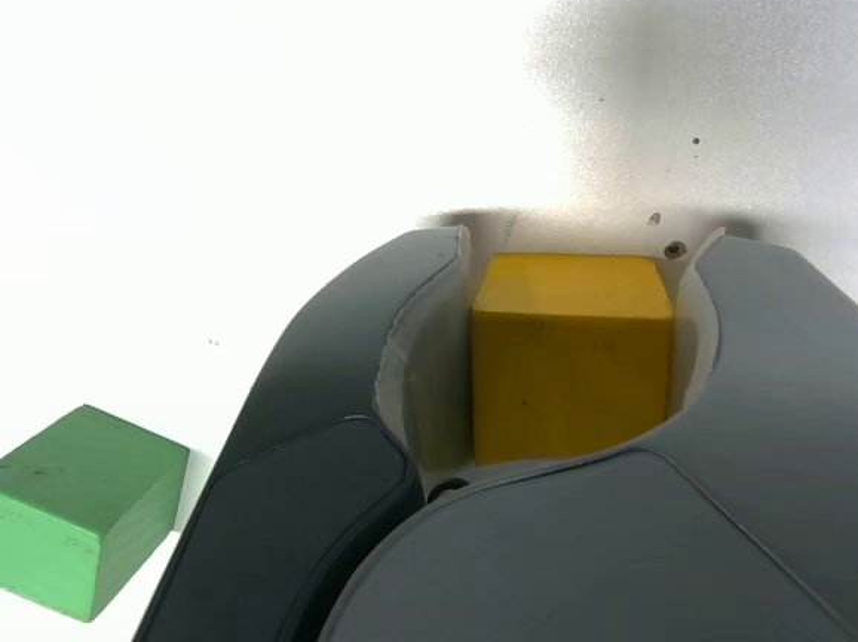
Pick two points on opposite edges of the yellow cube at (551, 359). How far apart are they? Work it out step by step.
Physical size ≈ 3.9 cm
Endpoints: (471, 359), (671, 359)
Size in the image = 671 - 471 = 200 px
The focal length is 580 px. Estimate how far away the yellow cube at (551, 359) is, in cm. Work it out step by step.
Depth = focal length * physical size / size in the image = 580 * 3.9 / 200 = 11.3 cm
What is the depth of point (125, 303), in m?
0.176
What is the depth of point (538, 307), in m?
0.116
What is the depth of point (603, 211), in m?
0.143
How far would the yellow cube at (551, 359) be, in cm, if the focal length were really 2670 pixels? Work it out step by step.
Depth = focal length * physical size / size in the image = 2670 * 3.9 / 200 = 52.1 cm
